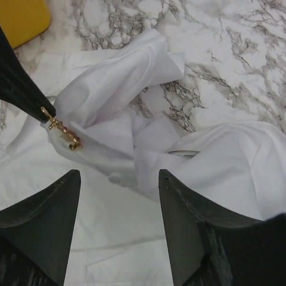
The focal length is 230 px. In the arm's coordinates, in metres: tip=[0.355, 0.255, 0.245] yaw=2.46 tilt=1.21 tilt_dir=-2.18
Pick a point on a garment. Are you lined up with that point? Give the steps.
Garment: pixel (115, 232)
Going straight down, the gripper lands at: (122, 178)
Offset right in the image ≈ -0.061 m
Offset up in the image ≈ -0.041 m
Image right, in the arm's axes = (cos(yaw), sin(yaw)) = (cos(2.46), sin(2.46)) = (-0.777, 0.630)
Image up, in the arm's axes = (-sin(yaw), cos(yaw)) = (-0.630, -0.777)
Move = offset right × image right + offset up × image up = -0.061 × (-0.777, 0.630) + (-0.041) × (-0.630, -0.777) = (0.073, -0.007) m
Goal = tip + move = (0.355, 0.255) + (0.073, -0.007) = (0.428, 0.248) m
Length of the move = √(0.073² + (-0.007)²) = 0.073 m
Lined up (within 0.02 m)? 0.073 ≥ 0.02, so no
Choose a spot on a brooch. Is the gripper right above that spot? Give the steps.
Brooch: pixel (64, 132)
Going straight down, the gripper lands at: (122, 178)
Offset right in the image ≈ -0.039 m
Offset up in the image ≈ 0.033 m
Image right, in the arm's axes = (cos(yaw), sin(yaw)) = (cos(2.46), sin(2.46)) = (-0.777, 0.630)
Image up, in the arm's axes = (-sin(yaw), cos(yaw)) = (-0.630, -0.777)
Move = offset right × image right + offset up × image up = -0.039 × (-0.777, 0.630) + 0.033 × (-0.630, -0.777) = (0.010, -0.050) m
Goal = tip + move = (0.355, 0.255) + (0.010, -0.050) = (0.365, 0.205) m
Length of the move = √(0.010² + (-0.050)²) = 0.051 m
Lined up (within 0.02 m)? 0.051 ≥ 0.02, so no
